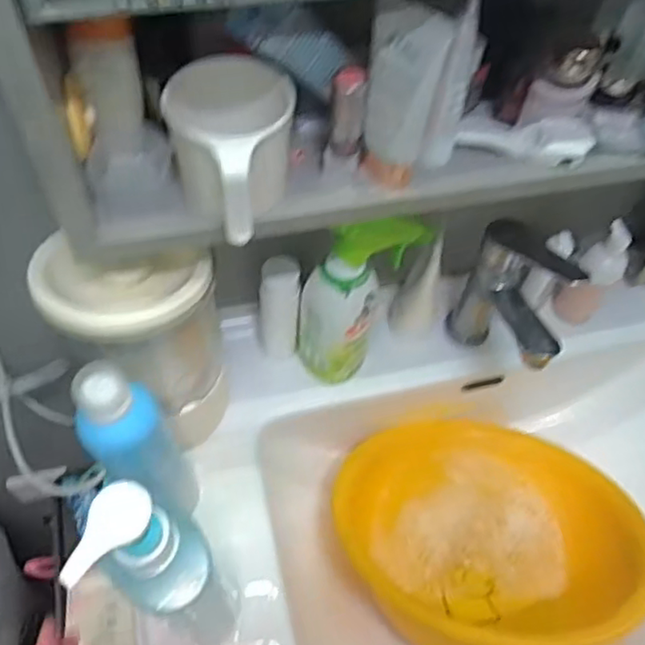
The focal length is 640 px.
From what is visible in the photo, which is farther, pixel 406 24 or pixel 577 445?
pixel 577 445

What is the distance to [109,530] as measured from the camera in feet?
1.12

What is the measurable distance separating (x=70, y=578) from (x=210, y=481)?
0.35 metres

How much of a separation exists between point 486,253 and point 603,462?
1.472 feet

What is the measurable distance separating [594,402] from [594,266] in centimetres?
29.2

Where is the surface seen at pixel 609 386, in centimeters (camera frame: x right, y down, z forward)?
(40.1, 9.0, 89.0)

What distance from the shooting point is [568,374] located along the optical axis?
3.047 feet

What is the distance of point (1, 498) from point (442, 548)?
62.7 centimetres

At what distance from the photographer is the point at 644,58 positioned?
0.49 m

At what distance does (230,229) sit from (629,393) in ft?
2.29

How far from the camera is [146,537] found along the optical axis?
1.250 feet

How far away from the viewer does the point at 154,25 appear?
0.40 meters

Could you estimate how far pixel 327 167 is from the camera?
0.44 meters

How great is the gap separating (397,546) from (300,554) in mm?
109

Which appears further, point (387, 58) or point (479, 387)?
point (479, 387)

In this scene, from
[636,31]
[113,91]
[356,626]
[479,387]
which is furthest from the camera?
[479,387]

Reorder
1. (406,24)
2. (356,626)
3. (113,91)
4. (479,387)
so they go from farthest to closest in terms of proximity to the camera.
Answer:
(479,387) > (356,626) > (113,91) > (406,24)

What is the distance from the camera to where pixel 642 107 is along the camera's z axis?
1.600 feet

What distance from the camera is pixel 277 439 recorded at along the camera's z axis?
26.85 inches

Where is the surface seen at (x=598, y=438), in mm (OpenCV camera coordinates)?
(391, 164, 903)

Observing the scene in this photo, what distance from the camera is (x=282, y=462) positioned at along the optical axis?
0.69 meters

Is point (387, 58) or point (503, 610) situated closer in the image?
point (387, 58)

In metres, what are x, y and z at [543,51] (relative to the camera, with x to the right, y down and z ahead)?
(0.158, -0.194, 0.455)
